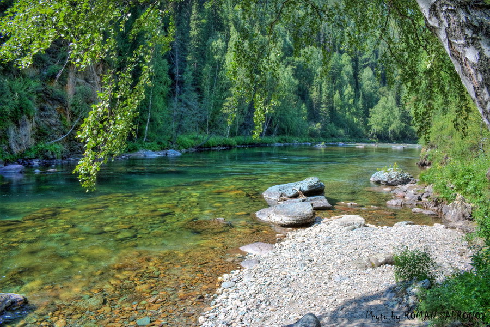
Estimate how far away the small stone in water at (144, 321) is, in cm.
498.8
